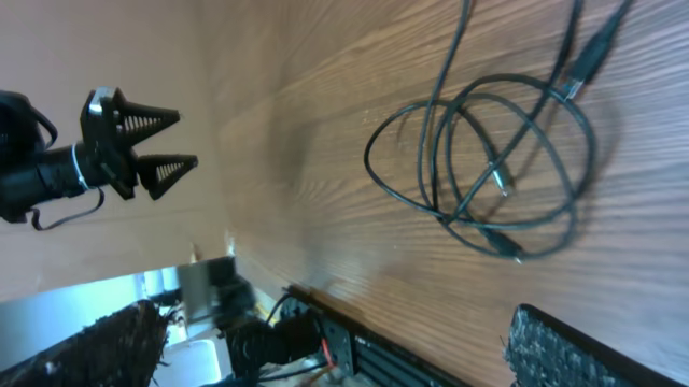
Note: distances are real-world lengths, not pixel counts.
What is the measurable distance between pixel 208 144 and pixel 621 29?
3.199ft

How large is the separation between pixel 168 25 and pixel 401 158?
88.9 cm

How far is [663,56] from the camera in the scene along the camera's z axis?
0.195m

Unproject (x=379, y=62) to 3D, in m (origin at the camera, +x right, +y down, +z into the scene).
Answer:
(0.042, -0.144, 0.390)

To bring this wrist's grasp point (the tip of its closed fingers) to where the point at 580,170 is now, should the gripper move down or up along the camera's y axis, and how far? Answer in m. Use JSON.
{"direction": "up", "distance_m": 0.049}

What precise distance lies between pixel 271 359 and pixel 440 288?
270 millimetres

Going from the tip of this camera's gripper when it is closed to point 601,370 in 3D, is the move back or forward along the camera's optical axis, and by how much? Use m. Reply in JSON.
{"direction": "back", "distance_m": 0.033}

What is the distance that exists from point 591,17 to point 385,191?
244 mm

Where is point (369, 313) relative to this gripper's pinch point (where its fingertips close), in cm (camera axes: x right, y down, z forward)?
(3.8, 12.9, 37.3)

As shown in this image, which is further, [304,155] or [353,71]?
[304,155]

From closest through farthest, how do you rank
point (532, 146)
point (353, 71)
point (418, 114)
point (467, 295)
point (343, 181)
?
1. point (532, 146)
2. point (467, 295)
3. point (418, 114)
4. point (353, 71)
5. point (343, 181)

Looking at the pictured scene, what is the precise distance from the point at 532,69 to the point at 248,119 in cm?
62.5

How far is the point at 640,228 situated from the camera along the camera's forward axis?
0.213 metres

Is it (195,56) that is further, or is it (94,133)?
(195,56)

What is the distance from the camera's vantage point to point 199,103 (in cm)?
99.6

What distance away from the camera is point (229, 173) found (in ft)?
3.104

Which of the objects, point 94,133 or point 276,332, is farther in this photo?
point 276,332

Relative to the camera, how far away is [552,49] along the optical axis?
0.790ft

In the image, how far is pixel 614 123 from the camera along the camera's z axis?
21.7 cm

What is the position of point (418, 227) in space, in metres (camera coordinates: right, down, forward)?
(0.081, 0.038, 0.372)

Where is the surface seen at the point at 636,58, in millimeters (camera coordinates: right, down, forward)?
(174, -78, 204)

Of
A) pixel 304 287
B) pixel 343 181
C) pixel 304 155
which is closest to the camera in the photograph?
pixel 343 181

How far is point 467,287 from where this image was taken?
32.7 cm

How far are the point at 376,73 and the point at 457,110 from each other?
4.84 inches

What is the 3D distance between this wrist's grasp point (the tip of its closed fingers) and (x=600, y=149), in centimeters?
22.1

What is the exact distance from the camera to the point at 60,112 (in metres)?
0.825

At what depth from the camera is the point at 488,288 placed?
12.16 inches
